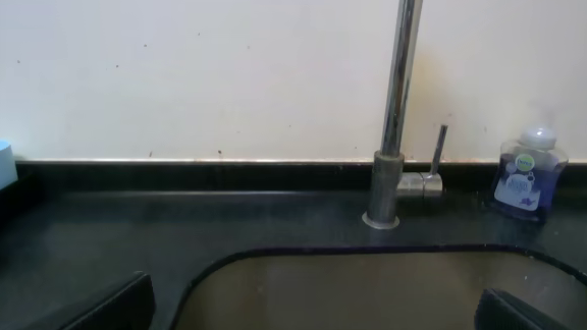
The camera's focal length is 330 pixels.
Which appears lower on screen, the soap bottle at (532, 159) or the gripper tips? the gripper tips
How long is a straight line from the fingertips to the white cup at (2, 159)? 44.7 centimeters
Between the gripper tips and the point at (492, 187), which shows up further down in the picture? the gripper tips
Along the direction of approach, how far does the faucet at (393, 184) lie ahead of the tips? 23.6 centimeters
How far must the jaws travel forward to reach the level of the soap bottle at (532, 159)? 28.1 centimeters
